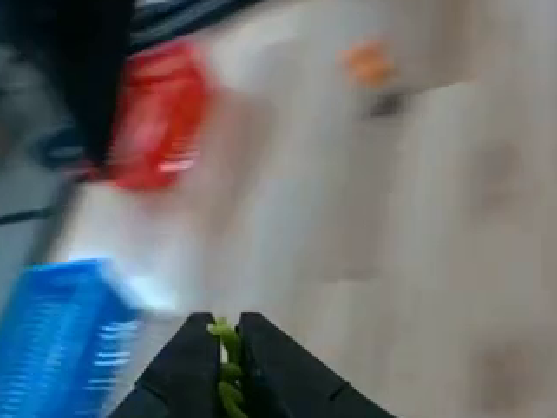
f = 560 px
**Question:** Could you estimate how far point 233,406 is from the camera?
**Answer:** 3.5 inches

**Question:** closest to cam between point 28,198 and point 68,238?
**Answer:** Point 68,238

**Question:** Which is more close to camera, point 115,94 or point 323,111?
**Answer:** Point 115,94

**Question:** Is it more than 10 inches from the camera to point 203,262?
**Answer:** Yes

